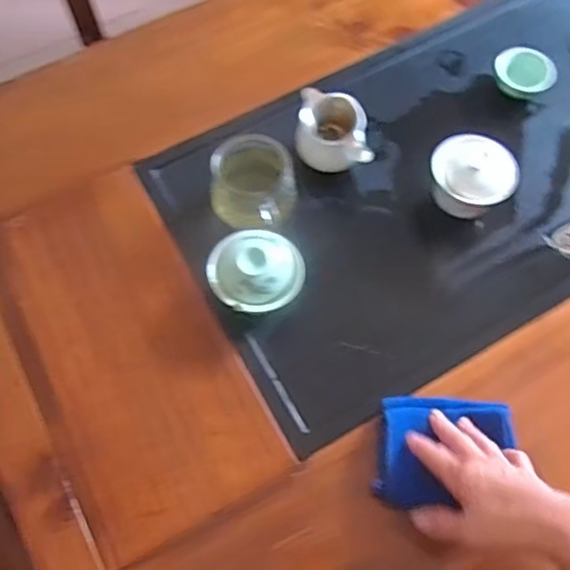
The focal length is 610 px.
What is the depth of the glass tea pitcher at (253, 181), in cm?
66.0
